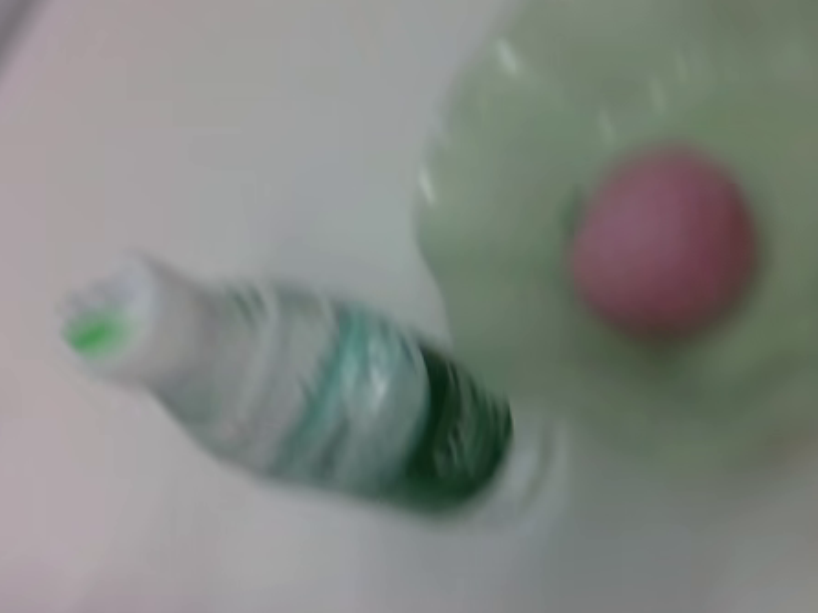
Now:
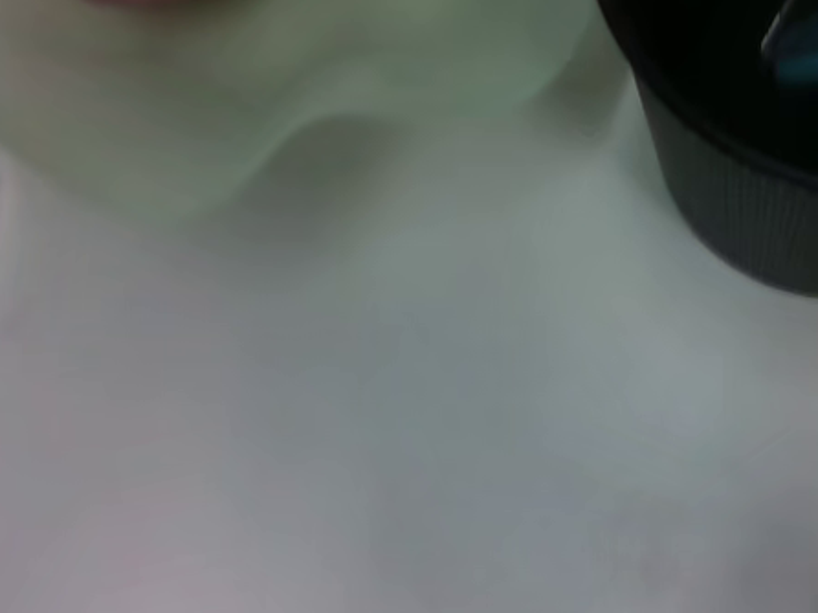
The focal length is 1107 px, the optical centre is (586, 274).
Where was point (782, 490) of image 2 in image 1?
out of view
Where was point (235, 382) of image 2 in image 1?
[707, 561]
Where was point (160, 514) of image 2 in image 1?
out of view
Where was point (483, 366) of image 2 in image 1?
out of view
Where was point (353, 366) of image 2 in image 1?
[789, 553]
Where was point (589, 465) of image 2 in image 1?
out of view
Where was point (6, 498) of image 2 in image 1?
out of view
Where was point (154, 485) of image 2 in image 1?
out of view
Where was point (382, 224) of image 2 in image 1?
[807, 451]
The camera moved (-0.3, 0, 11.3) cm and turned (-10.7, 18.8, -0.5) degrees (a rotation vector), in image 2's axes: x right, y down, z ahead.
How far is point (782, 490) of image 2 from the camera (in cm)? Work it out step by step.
Match in image 1: out of view, so can't triangulate
Estimated depth ~ 22.7 cm
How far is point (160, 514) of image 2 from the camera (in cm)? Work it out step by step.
Match in image 1: out of view, so can't triangulate
Estimated depth ~ 24.7 cm
